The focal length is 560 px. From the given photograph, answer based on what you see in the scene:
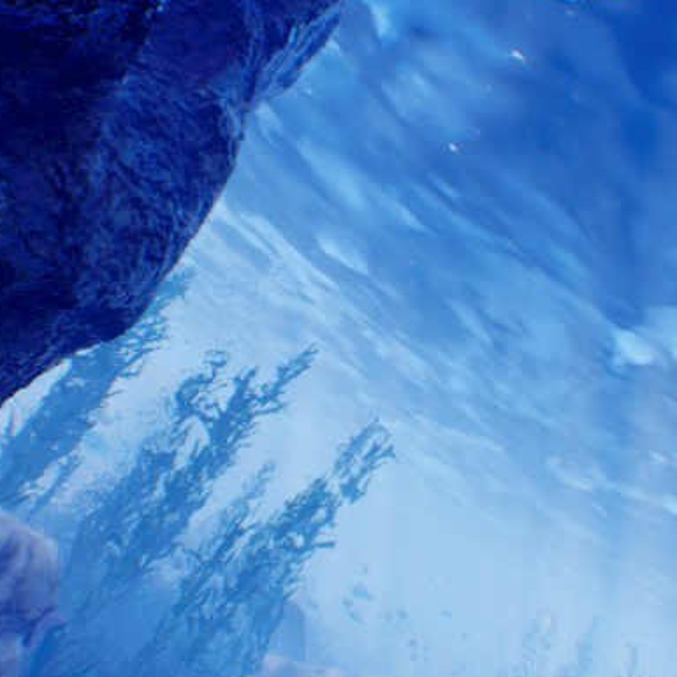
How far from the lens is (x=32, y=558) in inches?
243

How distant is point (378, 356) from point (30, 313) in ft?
73.2

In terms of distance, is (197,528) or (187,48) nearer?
(187,48)

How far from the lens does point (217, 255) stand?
27671 mm

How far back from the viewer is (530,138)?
1062 cm

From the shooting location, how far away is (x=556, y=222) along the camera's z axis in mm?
11983

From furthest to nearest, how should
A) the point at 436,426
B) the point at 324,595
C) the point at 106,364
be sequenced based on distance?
the point at 324,595 → the point at 436,426 → the point at 106,364

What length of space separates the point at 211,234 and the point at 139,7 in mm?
23380

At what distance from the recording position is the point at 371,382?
97.9ft

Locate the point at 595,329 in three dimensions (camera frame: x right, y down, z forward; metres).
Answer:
(6.84, -0.23, 14.23)

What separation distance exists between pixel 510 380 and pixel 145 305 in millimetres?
17036

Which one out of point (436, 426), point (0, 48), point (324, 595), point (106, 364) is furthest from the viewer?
point (324, 595)

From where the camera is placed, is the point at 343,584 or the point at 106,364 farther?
the point at 343,584

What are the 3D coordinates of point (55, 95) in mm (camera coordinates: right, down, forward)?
(-1440, -1252, 3119)

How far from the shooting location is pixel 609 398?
16.6m

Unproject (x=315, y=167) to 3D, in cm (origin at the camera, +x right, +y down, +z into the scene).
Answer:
(-54, -479, 1613)

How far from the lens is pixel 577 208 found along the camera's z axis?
37.0ft

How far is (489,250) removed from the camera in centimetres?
1428

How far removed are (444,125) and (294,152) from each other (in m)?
5.59

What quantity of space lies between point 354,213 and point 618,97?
353 inches

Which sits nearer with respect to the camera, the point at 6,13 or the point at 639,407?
the point at 6,13

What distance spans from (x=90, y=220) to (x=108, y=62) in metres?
0.95

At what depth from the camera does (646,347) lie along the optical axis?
13525 millimetres
